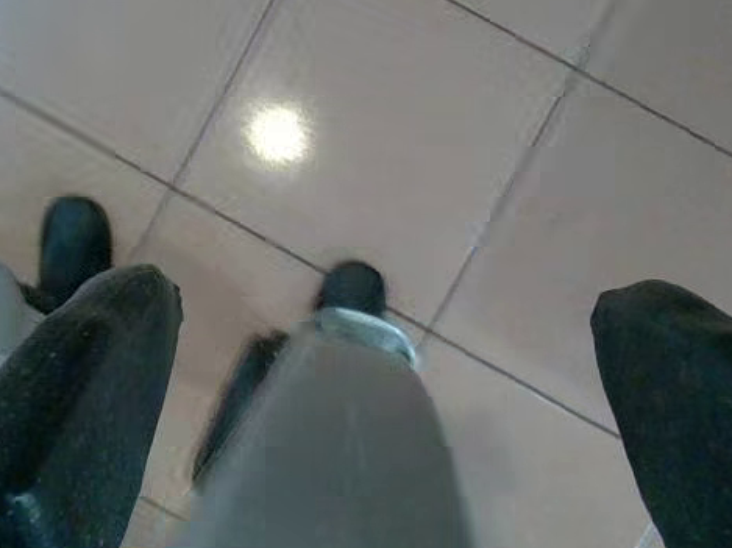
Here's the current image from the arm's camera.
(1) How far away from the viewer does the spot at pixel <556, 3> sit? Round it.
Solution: Around 24 inches.
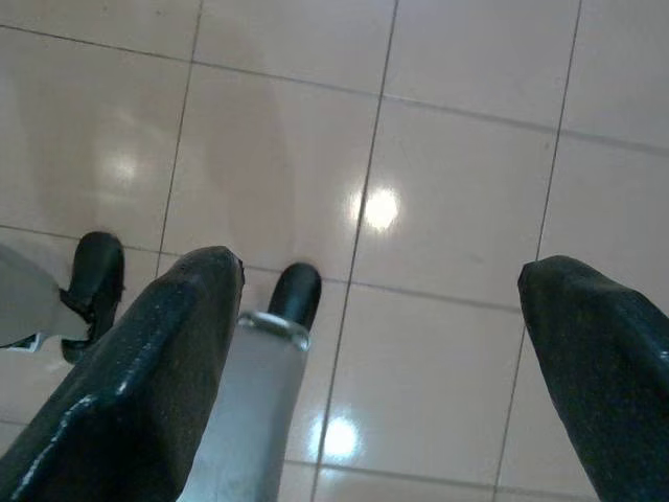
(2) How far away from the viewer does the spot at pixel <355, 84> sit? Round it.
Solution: Around 25 inches.
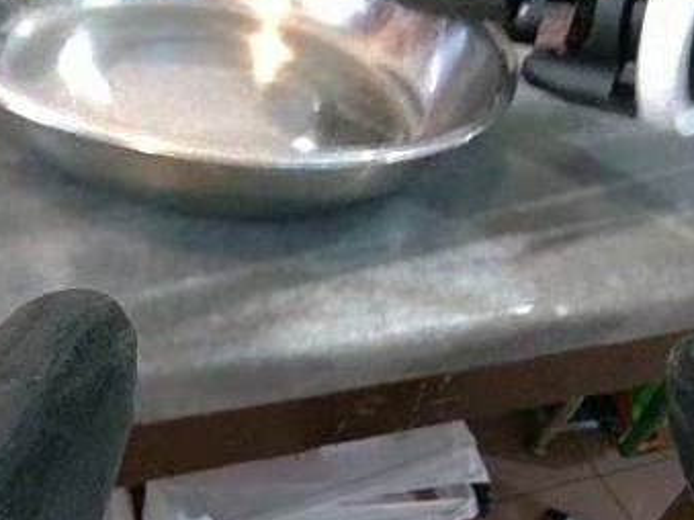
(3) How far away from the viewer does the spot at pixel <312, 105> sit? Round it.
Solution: Around 9 inches.
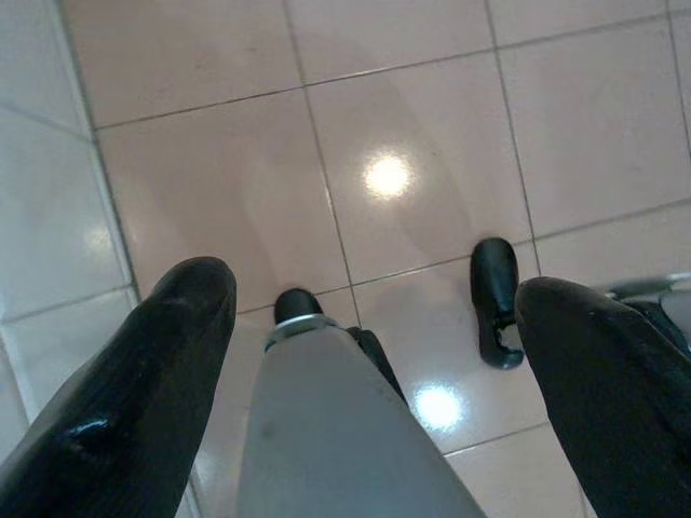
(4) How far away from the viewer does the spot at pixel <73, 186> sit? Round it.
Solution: Around 21 inches.
